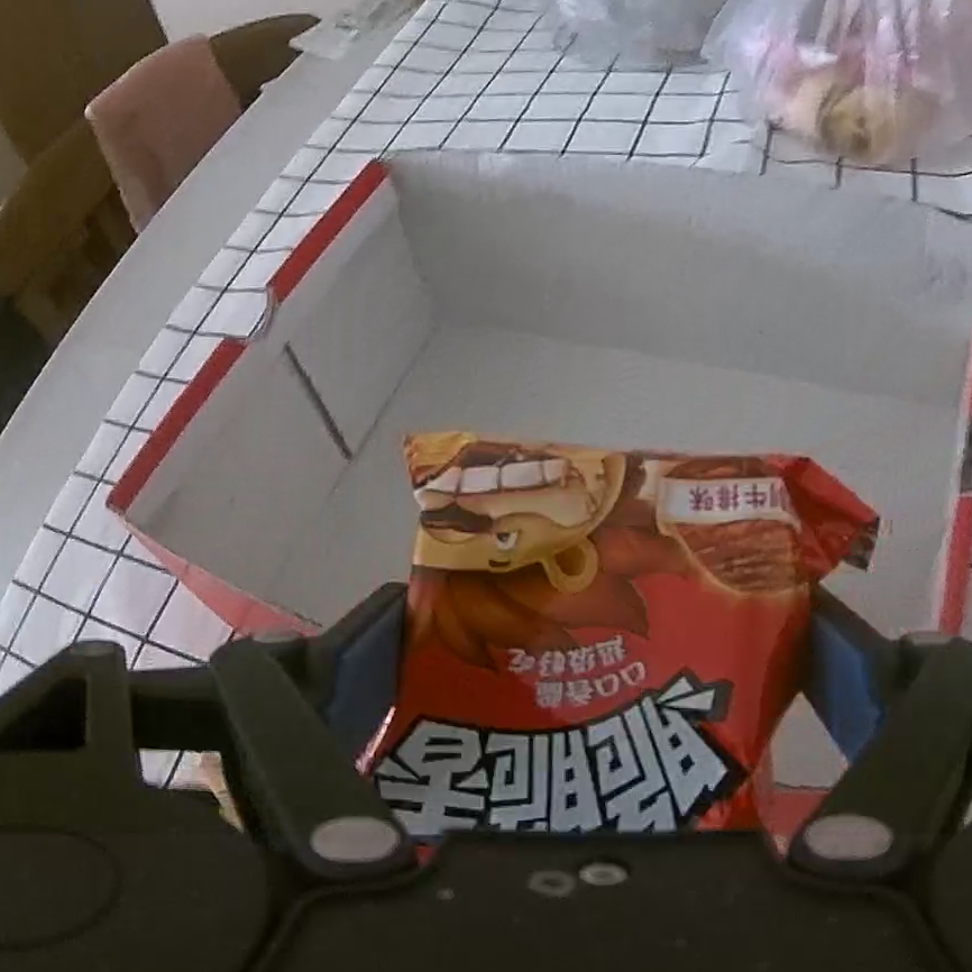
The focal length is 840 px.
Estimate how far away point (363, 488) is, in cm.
37.4
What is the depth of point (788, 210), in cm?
31.1
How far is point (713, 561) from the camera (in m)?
0.120
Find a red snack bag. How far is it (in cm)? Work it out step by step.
Pixel: (607, 614)
Edge pixels: (406, 631), (800, 660)
Size in pixels = sqrt((800 - 406)^2 + (660 - 631)^2) = 395 px
Real size: about 5.7 cm
Distance from the camera = focal length * real size / size in pixels = 840 * 5.7 / 395 = 12.1 cm
